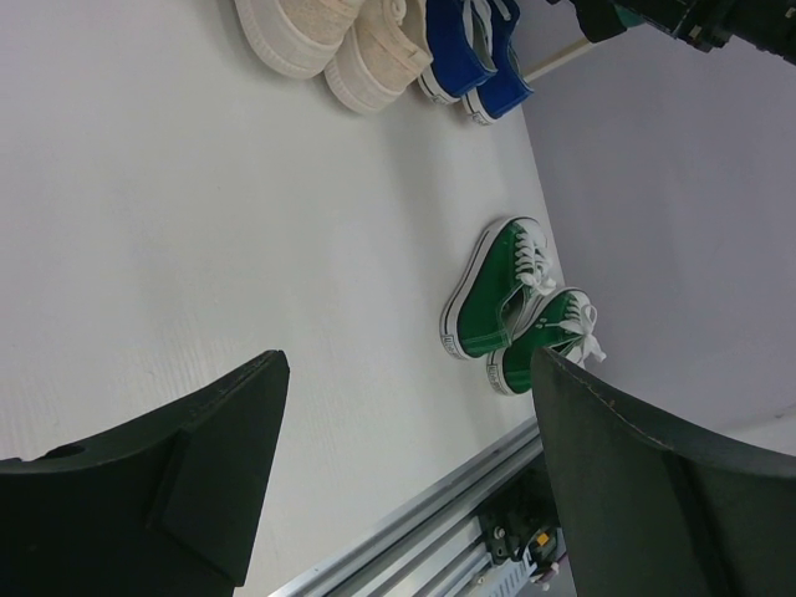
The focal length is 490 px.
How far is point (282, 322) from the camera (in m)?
0.408
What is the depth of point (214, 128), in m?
0.391
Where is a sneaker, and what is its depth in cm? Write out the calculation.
Location: (504, 280)
Edges: (464, 273), (531, 306)
Size in the image = sqrt((531 - 464)**2 + (306 - 273)**2) = 75 px
True size ~ 8.9 cm
Depth = focal length * true size / size in the image = 490 * 8.9 / 75 = 58.1 cm
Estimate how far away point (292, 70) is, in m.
0.407
